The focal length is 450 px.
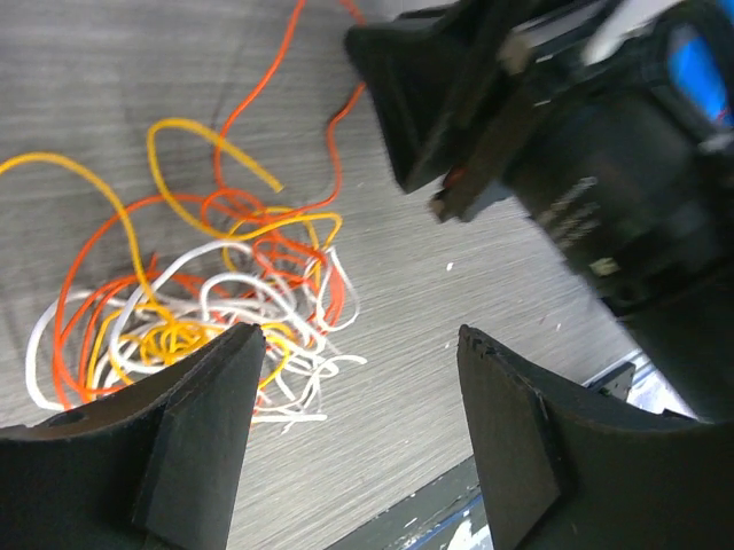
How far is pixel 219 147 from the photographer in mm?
186

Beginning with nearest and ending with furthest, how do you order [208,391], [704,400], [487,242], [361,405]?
1. [208,391]
2. [704,400]
3. [361,405]
4. [487,242]

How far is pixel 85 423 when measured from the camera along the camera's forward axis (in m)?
0.07

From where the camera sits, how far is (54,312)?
0.17 metres

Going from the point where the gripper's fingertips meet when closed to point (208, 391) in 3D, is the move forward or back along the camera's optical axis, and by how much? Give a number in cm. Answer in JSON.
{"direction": "back", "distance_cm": 5.2}

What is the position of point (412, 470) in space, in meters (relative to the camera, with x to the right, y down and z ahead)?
(0.034, 0.149, 0.347)

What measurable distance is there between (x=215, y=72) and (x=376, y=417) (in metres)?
0.23

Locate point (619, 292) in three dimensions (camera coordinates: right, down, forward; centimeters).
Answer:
(7.3, 0.4, 13.0)

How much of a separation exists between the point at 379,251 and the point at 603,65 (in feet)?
0.52

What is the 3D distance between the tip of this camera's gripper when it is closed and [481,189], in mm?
62

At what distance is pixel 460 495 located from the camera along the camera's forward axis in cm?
40.7

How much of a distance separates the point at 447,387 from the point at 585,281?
21.9 cm

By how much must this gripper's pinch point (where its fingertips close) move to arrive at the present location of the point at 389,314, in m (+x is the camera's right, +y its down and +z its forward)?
(0.016, 0.005, 0.128)

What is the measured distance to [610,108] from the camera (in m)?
0.12

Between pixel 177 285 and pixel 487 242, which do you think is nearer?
pixel 177 285

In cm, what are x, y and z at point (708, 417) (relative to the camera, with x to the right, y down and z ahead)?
(9.6, 4.0, 12.5)

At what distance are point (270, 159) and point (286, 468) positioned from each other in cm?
17.8

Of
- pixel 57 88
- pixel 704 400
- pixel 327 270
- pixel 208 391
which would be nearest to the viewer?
pixel 208 391

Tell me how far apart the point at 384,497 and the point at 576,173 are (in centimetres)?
28.9

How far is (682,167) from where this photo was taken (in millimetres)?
117

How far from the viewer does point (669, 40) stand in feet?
0.41

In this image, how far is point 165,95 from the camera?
16.8 cm

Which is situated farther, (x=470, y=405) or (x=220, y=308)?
(x=220, y=308)

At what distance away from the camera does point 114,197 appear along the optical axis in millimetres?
168

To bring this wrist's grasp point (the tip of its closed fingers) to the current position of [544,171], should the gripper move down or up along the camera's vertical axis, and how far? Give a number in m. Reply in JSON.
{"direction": "up", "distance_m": 0.050}

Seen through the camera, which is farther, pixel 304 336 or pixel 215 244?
pixel 304 336

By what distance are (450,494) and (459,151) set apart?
0.33m
